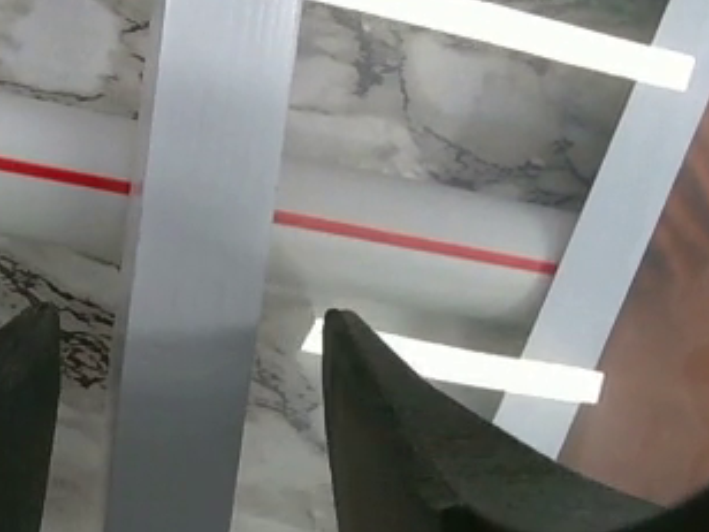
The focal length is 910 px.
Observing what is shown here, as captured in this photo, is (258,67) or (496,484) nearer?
(496,484)

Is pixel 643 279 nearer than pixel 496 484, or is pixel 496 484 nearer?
pixel 496 484

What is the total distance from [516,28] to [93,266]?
10.5 centimetres

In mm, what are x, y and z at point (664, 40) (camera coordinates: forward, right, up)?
(175, 57, 42)

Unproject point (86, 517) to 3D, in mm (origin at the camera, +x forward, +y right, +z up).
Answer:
(180, -54, -51)

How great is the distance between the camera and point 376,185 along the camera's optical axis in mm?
170

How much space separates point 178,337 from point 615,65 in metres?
0.129

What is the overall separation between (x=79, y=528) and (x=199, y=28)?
108 mm

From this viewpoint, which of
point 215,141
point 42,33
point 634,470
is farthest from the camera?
point 634,470

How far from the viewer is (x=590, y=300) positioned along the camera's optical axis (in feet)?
0.592

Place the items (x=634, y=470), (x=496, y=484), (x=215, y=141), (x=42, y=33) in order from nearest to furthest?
(x=496, y=484) → (x=215, y=141) → (x=42, y=33) → (x=634, y=470)

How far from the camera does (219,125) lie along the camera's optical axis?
0.420ft

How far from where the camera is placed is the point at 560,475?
0.085m

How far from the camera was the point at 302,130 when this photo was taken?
0.614 ft

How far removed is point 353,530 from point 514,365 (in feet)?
0.246

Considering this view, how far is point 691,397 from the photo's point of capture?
0.193 m

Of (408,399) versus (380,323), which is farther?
(380,323)

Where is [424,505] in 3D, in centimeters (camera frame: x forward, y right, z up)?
(7.4, 0.5, -1.9)

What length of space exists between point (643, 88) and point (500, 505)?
0.121 m

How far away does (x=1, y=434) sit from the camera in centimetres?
10.5

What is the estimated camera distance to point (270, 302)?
189 mm

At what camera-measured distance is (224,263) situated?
0.131 metres
